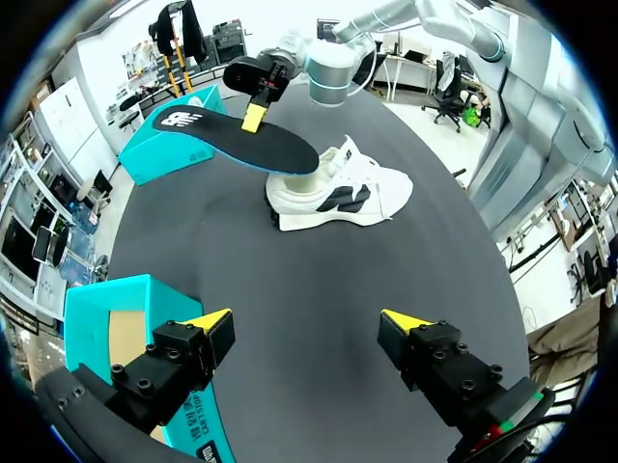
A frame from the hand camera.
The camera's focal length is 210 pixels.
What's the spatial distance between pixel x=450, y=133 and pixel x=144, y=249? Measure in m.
3.136 m
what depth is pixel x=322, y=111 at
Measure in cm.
63.5 cm
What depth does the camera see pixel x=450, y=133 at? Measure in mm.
1972 mm
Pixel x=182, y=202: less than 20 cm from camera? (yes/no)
no
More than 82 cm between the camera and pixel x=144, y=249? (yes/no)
no
